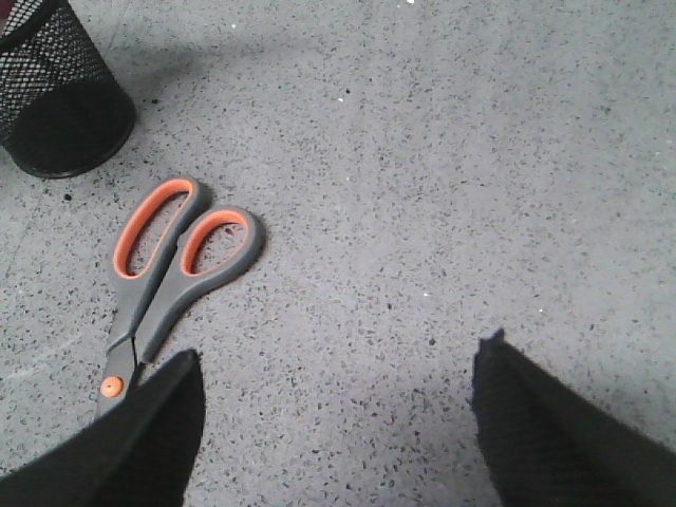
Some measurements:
**For the scissors @ [153, 296], what's the left/right correction for the gripper?**
left by 3.7 inches

**What's the approach distance from the fingertips to the scissors @ [153, 296]?**
5.6 inches

